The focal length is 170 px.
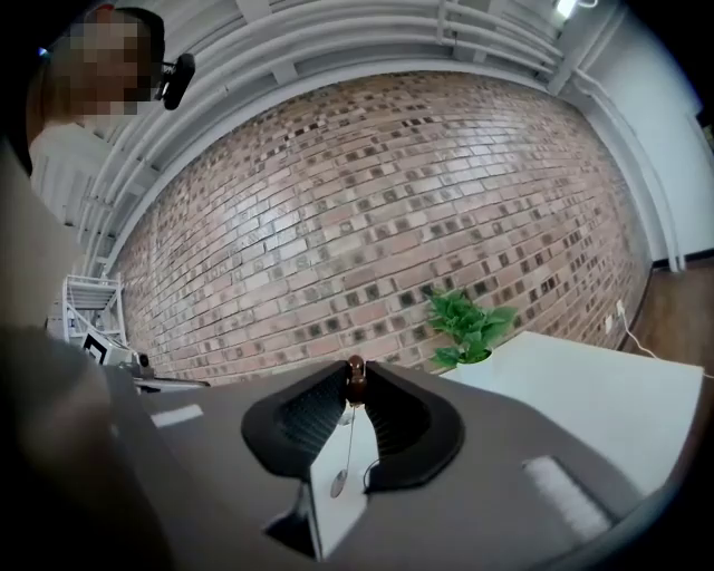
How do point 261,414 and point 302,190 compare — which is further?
point 302,190

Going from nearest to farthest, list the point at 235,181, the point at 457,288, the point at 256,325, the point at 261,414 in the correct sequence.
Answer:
the point at 261,414 < the point at 457,288 < the point at 256,325 < the point at 235,181

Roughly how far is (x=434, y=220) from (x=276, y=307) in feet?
2.125

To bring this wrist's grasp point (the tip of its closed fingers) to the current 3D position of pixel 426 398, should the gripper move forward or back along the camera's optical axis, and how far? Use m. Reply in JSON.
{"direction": "back", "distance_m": 0.053}

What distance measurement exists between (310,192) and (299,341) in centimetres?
56.3

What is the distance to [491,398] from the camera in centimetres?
4.6

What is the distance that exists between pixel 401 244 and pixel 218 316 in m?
0.803

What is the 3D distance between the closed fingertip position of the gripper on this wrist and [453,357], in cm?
40.4

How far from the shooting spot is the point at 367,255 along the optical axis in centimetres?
55.9

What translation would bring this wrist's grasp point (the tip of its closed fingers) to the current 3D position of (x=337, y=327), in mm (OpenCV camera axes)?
(-59, 106, 442)

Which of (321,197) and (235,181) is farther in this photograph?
(235,181)

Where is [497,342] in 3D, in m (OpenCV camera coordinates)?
(0.498, 0.227, 0.481)

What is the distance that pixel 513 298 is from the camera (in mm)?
490

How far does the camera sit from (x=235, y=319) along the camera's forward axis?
0.593 m

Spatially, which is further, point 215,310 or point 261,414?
point 215,310

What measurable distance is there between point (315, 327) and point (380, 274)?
0.935ft

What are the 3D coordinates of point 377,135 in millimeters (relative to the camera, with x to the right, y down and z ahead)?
(89, -630, 604)

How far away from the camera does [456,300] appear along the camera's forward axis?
38.7cm

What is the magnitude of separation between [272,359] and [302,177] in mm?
728

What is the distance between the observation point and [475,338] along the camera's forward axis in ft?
1.152

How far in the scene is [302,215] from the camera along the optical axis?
0.598m

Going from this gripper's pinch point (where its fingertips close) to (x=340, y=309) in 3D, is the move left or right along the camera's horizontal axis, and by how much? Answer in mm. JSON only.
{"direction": "left", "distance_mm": 48}

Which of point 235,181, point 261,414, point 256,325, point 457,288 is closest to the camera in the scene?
point 261,414

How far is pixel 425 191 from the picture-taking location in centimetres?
56.0

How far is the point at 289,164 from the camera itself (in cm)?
63.2

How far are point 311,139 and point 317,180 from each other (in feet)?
0.837

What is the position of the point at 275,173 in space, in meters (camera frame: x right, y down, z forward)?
(-0.366, -0.472, 0.635)
